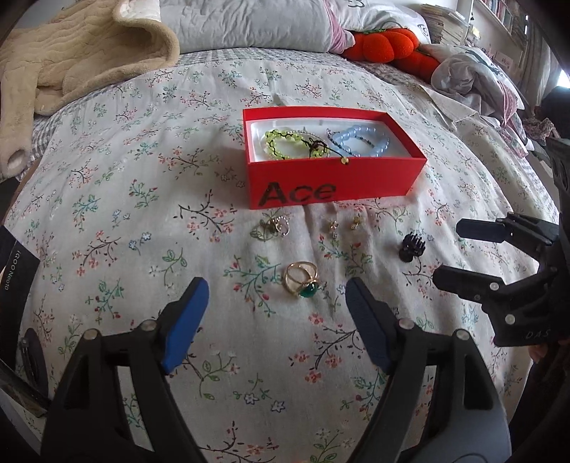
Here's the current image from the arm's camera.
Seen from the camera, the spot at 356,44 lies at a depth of 22.4 in.
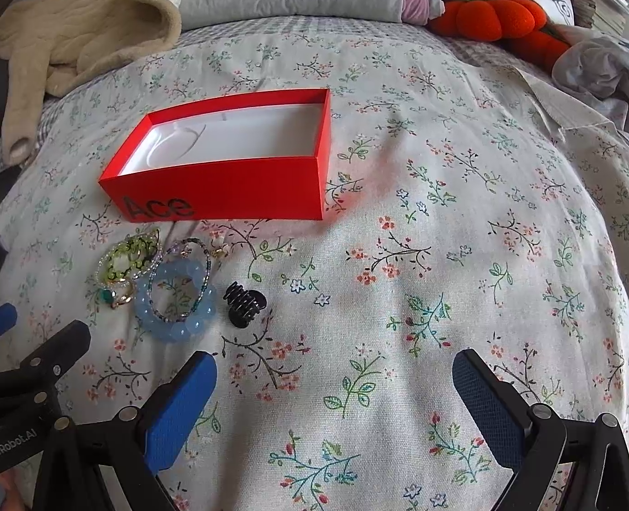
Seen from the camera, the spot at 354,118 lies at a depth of 10.5 in.
